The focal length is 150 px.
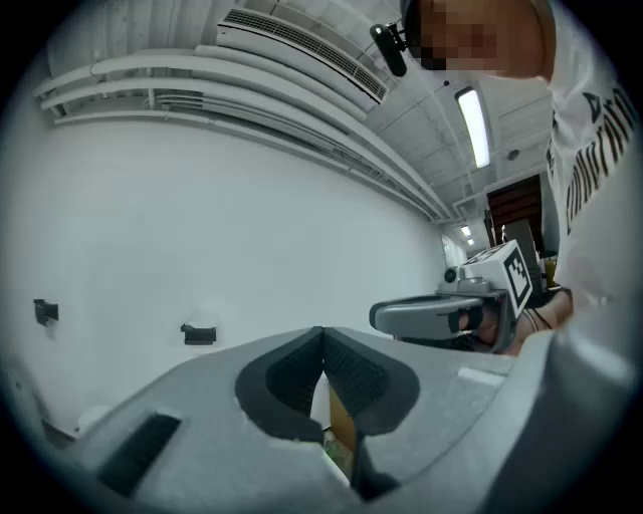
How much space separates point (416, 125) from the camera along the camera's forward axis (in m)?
1.215

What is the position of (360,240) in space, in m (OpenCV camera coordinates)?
(0.374, -0.127, 1.444)

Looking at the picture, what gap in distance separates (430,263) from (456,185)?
1.551 meters

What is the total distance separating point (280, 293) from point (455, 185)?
329.0 cm

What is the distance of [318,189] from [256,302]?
1043mm

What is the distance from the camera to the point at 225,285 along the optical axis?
0.745 metres

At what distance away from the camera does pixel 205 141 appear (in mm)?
786

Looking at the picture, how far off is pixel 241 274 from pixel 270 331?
38.2 centimetres

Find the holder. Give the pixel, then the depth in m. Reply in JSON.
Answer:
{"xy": [198, 334], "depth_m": 0.575}

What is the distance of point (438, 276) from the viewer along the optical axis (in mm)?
2709

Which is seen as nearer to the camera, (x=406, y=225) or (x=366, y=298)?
(x=366, y=298)

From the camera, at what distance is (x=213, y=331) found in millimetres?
609

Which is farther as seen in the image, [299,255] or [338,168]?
[338,168]

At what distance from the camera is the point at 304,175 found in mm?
1231

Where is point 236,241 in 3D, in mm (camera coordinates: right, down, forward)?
(-506, -72, 830)

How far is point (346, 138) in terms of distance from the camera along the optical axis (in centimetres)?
110.4

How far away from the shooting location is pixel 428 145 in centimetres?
143.7

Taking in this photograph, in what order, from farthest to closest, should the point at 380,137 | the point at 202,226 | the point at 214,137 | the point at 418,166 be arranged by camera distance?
the point at 418,166
the point at 380,137
the point at 214,137
the point at 202,226
